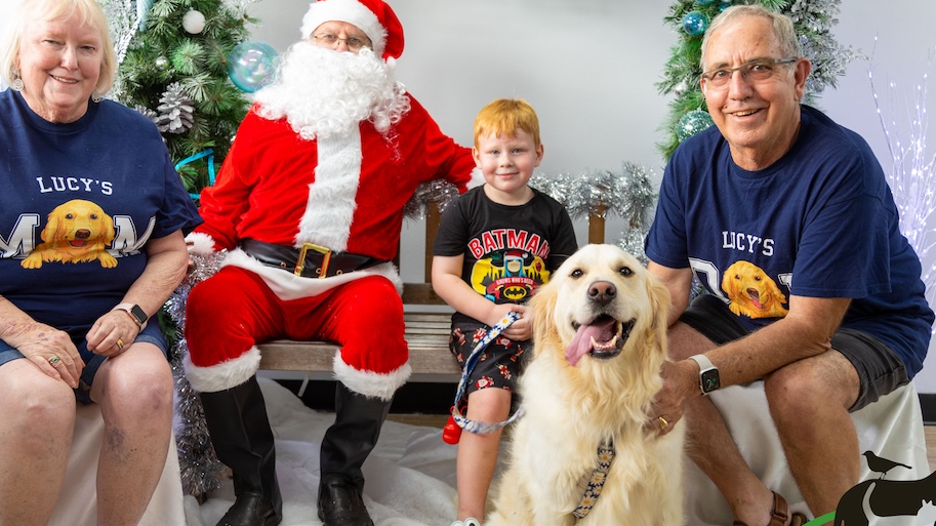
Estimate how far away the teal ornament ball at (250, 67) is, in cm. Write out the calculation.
Opposite edges: (227, 64), (278, 64)
True size ≈ 17.1 cm
Apparent size = 278 − 227 = 51 px
Focal length ≈ 850 px
Depth = focal length × true size ÷ apparent size = 850 × 17.1 ÷ 51 = 285.0 cm
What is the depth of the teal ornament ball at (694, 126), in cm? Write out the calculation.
Opposite edges: (675, 132), (709, 114)
True size ≈ 12.4 cm
Apparent size = √((709 − 675)² + (132 − 114)²) = 38 px
Depth = focal length × true size ÷ apparent size = 850 × 12.4 ÷ 38 = 277.4 cm
